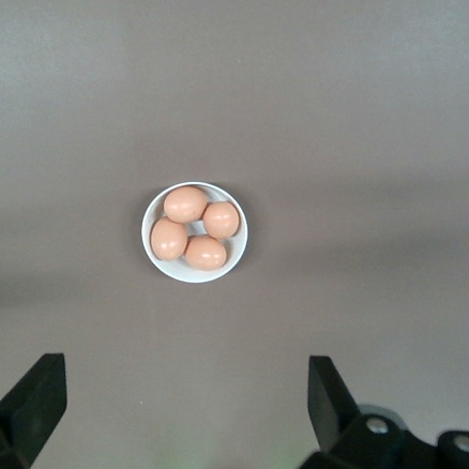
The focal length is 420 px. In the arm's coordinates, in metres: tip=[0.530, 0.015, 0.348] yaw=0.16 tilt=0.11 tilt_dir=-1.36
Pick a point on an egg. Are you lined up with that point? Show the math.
Egg: pixel (185, 203)
Going straight down, the gripper lands at: (203, 203)
Offset right in the picture ≈ -0.019 m
Offset up in the picture ≈ 0.002 m
Picture right, in the arm's axes = (cos(yaw), sin(yaw)) = (cos(0.16), sin(0.16)) = (0.987, 0.159)
Picture up, in the arm's axes = (-sin(yaw), cos(yaw)) = (-0.159, 0.987)
Move = offset right × picture right + offset up × picture up = -0.019 × (0.987, 0.159) + 0.002 × (-0.159, 0.987) = (-0.019, -0.001) m
Target = tip + move = (0.530, 0.015) + (-0.019, -0.001) = (0.511, 0.014) m
Distance to move = √((-0.019)² + (-0.001)²) = 0.019 m
Lined up (within 0.02 m)? 0.019 < 0.02, so yes
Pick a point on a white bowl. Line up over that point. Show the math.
White bowl: pixel (178, 270)
Going straight down, the gripper lands at: (203, 203)
Offset right in the picture ≈ -0.031 m
Offset up in the picture ≈ -0.079 m
Picture right, in the arm's axes = (cos(yaw), sin(yaw)) = (cos(0.16), sin(0.16)) = (0.987, 0.159)
Picture up, in the arm's axes = (-sin(yaw), cos(yaw)) = (-0.159, 0.987)
Move = offset right × picture right + offset up × picture up = -0.031 × (0.987, 0.159) + (-0.079) × (-0.159, 0.987) = (-0.018, -0.083) m
Target = tip + move = (0.530, 0.015) + (-0.018, -0.083) = (0.512, -0.068) m
Distance to move = √((-0.018)² + (-0.083)²) = 0.085 m
Lined up to begin with (within 0.02 m)? 0.085 ≥ 0.02, so no
